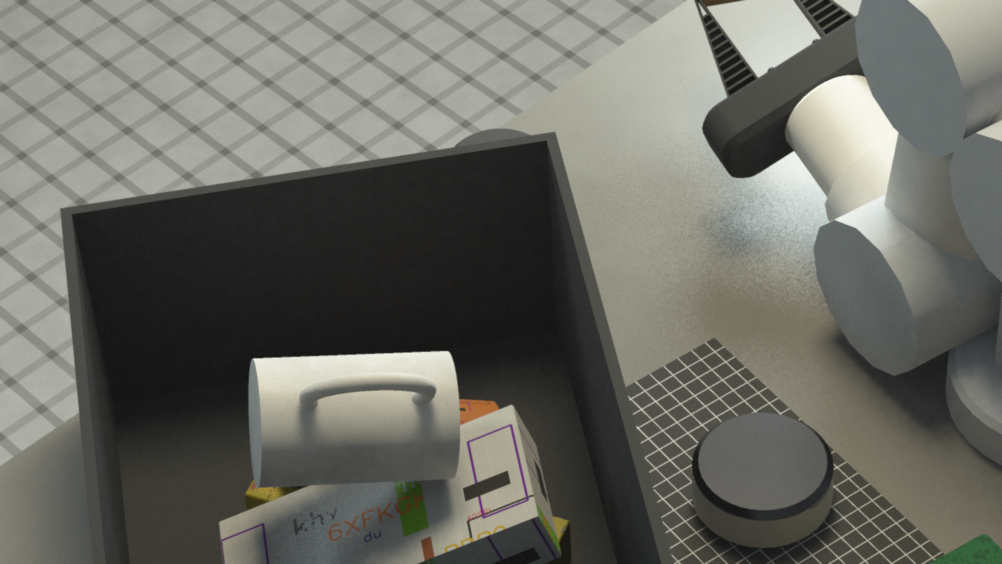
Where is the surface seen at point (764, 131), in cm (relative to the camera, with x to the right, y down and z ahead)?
(16.9, -9.7, 187.1)

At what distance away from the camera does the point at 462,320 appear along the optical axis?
6.072ft

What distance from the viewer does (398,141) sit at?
3273mm

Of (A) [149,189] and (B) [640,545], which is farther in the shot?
(A) [149,189]

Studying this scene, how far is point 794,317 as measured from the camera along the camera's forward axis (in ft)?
6.152

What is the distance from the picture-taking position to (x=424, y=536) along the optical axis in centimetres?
165.6

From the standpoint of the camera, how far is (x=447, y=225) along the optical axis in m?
1.789

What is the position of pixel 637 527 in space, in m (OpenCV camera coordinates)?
(0.075, 0.135, 1.603)

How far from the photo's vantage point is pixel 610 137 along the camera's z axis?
6.572 feet

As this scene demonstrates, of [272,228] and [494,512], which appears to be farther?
[272,228]

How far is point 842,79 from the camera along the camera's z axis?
1.858 metres

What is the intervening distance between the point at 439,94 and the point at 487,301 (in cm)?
150.0

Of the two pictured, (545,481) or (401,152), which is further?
(401,152)

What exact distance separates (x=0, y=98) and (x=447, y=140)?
52.8 cm

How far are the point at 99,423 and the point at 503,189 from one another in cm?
28.7

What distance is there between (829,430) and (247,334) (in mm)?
368

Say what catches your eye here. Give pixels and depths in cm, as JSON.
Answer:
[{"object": "box", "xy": [414, 513], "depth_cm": 167.2}, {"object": "mug", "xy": [353, 419], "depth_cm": 162.1}]

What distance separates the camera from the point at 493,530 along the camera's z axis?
5.377 feet
